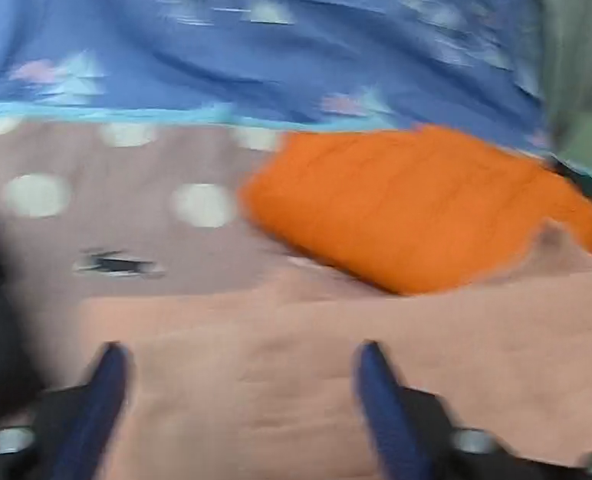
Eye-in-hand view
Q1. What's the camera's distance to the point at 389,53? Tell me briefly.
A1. Roughly 95.6 centimeters.

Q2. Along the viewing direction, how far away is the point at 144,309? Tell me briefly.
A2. 23.7 centimeters.

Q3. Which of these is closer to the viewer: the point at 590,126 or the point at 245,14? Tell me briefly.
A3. Looks like the point at 245,14.

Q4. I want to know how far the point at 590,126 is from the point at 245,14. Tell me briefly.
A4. 99.7 centimeters

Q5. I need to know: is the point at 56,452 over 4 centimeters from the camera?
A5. Yep

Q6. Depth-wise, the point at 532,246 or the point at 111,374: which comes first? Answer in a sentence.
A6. The closer one is the point at 111,374.

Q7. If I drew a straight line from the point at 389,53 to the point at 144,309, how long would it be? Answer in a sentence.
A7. It's about 89.1 centimeters.

